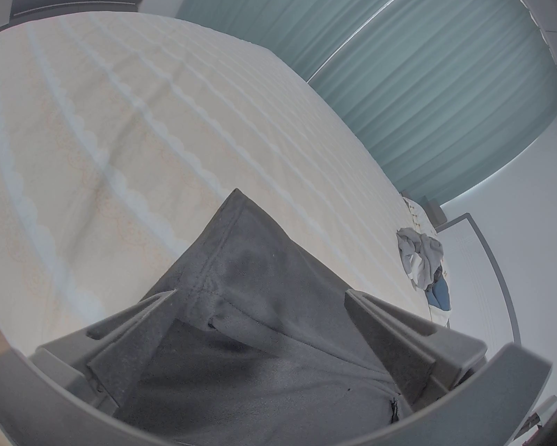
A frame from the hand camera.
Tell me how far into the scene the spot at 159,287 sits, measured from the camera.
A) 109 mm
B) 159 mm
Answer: A
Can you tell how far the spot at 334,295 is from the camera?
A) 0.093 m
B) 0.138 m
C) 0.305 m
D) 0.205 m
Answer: D
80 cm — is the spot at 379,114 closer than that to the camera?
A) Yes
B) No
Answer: B
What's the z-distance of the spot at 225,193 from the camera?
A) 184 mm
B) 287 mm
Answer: A
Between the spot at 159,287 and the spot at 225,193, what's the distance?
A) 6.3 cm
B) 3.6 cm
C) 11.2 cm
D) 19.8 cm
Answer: C
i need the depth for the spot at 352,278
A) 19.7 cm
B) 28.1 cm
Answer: B
